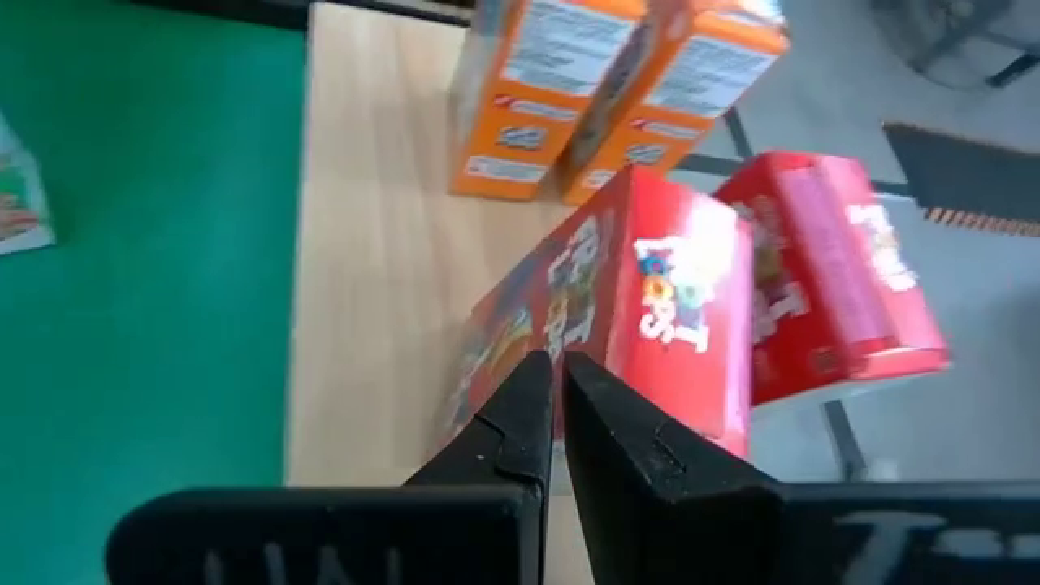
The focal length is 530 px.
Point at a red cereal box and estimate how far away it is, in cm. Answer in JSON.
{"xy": [847, 327], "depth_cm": 14.1}
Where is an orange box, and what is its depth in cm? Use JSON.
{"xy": [543, 46], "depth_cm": 18.1}
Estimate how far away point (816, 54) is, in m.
2.162
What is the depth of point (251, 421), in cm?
23.4
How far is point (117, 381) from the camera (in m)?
0.224
